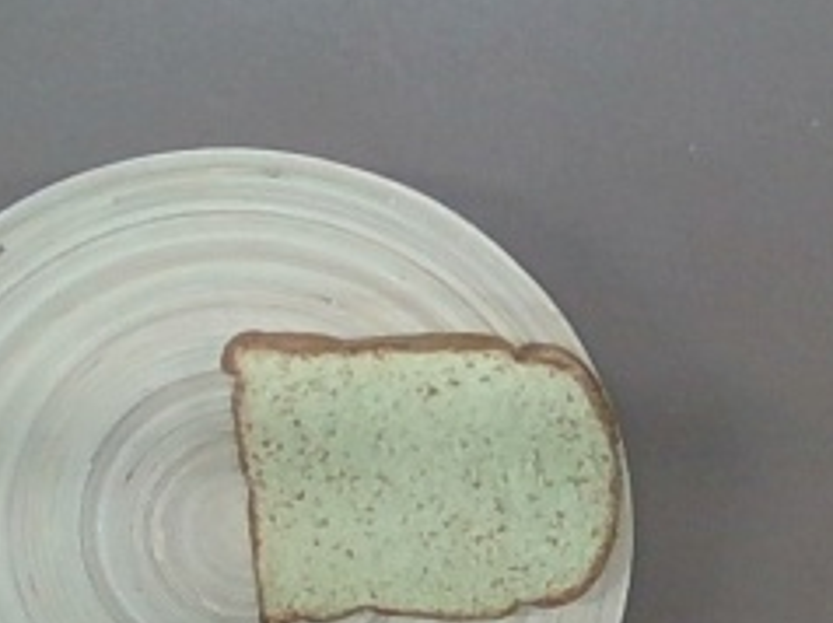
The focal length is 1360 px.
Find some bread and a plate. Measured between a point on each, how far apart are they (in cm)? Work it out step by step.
Bread: pixel (428, 474), depth ≈ 50.6 cm
Plate: pixel (40, 495), depth ≈ 52.8 cm
Difference across the image ≈ 15.2 cm
Depth difference = 52.8 - 50.6 = 2.2 cm
Distance = √(difference across the image² + depth difference²) = √(15.2² + 2.2²) = 15.4 cm
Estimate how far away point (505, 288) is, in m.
0.493
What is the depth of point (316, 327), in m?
0.510
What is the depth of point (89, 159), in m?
0.510
